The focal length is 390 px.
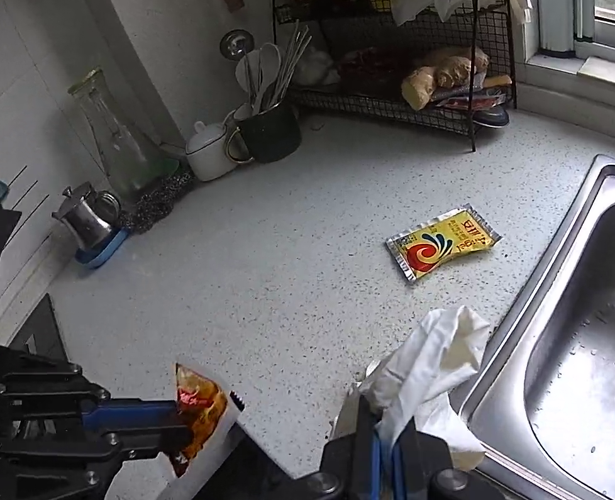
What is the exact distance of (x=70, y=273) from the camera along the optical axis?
592 millimetres

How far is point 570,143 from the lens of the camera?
394 mm

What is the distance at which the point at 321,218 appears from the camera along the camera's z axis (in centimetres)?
43.0

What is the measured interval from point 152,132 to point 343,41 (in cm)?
35.7

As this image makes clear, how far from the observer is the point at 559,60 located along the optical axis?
0.42m

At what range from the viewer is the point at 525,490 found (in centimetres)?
17.2

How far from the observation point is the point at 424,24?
1.525ft

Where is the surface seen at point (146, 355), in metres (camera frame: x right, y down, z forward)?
(-0.176, 0.105, 0.378)

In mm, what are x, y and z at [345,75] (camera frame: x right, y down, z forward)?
(50, -281, 576)

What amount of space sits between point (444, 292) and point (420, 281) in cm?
2.5

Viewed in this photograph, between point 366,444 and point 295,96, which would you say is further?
point 295,96

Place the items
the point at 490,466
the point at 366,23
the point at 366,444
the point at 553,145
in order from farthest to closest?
the point at 366,23
the point at 553,145
the point at 490,466
the point at 366,444

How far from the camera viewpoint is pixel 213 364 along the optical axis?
337mm

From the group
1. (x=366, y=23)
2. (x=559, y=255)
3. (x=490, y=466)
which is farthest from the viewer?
(x=366, y=23)

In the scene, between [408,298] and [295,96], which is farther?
[295,96]

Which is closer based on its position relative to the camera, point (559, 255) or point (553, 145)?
point (559, 255)

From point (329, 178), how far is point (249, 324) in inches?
8.66

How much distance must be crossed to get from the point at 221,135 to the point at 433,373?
52.3 cm

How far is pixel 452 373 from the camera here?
0.361 feet

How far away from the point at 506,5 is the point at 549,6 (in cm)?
9.2

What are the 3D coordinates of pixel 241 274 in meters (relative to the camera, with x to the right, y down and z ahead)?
(-0.072, 0.025, 0.411)

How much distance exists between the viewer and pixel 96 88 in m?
0.50

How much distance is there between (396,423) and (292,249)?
0.32 metres
